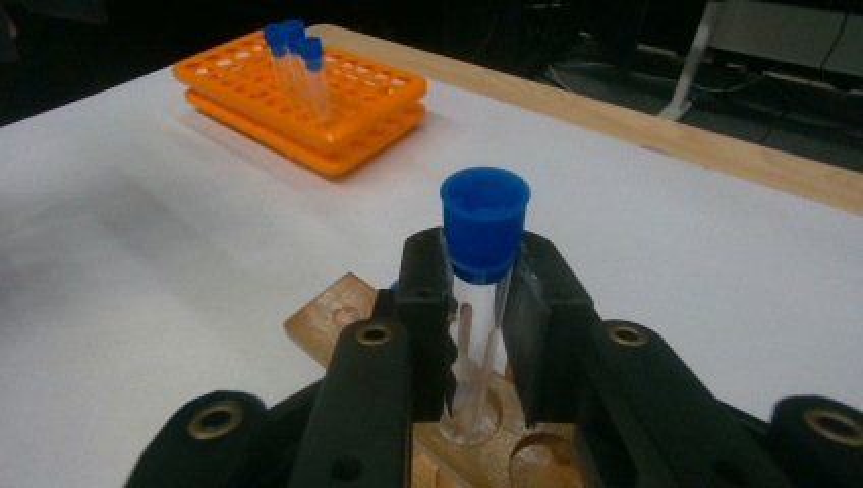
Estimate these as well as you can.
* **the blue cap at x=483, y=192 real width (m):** 0.012
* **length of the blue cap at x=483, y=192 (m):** 0.020
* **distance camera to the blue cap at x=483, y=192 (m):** 0.071
